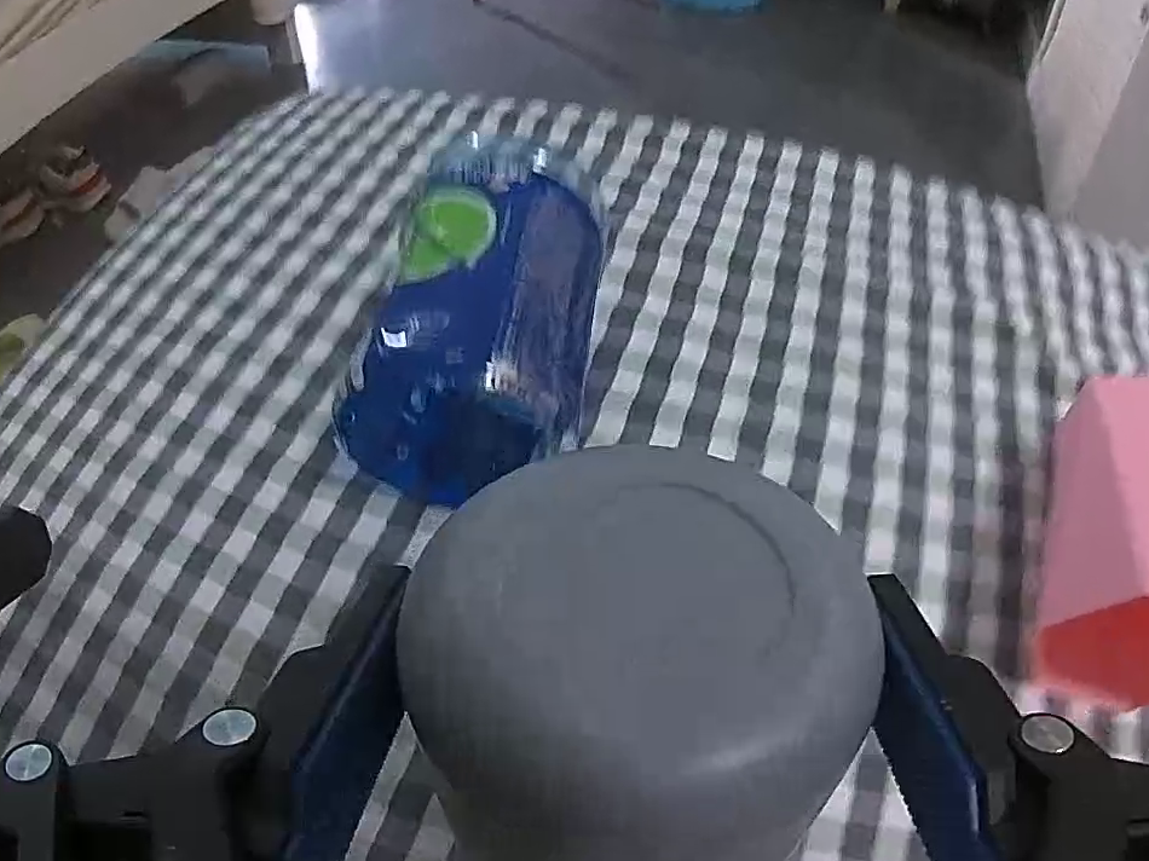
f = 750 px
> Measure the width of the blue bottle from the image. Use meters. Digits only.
0.058
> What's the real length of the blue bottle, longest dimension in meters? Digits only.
0.115
